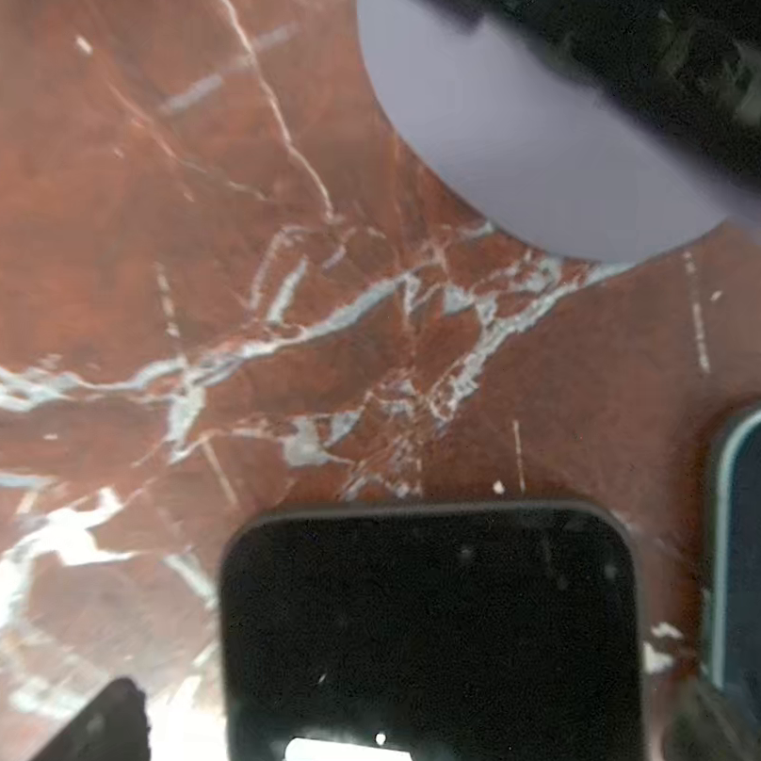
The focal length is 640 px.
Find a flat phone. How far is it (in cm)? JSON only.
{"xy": [429, 609], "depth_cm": 10.8}
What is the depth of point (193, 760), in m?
0.120
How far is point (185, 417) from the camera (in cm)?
11.9
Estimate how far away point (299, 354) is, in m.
0.117
